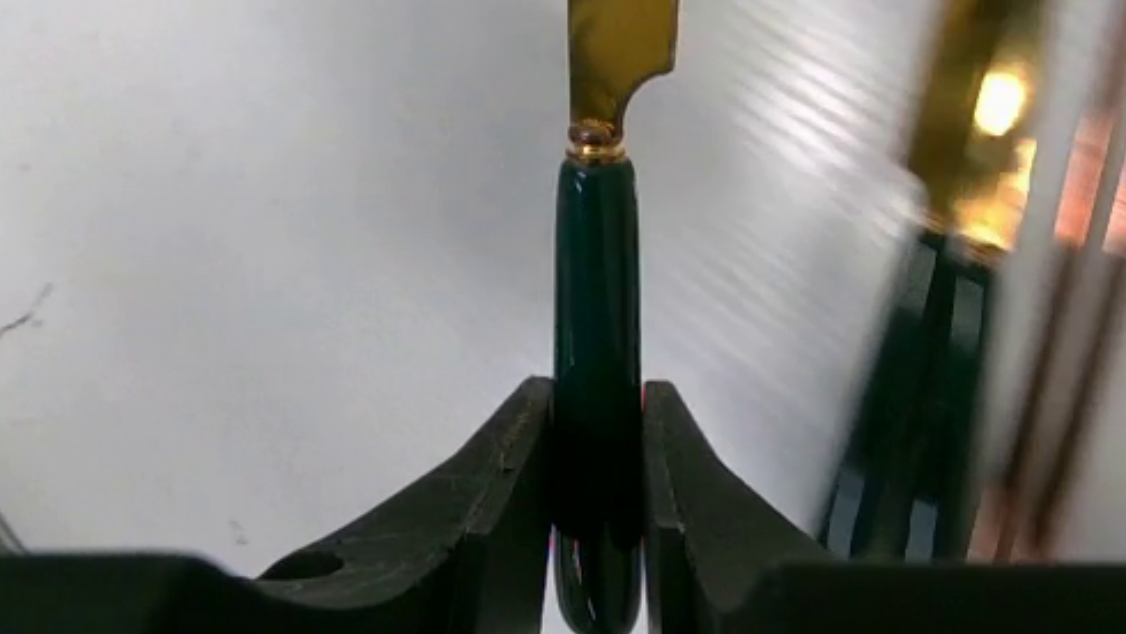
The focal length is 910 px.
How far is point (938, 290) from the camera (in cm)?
19.2
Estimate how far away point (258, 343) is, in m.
0.276
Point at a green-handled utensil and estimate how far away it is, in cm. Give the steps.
Position in the image: (901, 497)
Opposite edges: (910, 137), (1030, 158)
Size in pixels = sqrt((1030 - 910)^2 + (158 - 137)^2) = 122 px
Actual size: about 2.5 cm
Distance from the camera = focal length * actual size / size in pixels = 910 * 2.5 / 122 = 18.6 cm
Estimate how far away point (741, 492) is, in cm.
9.5
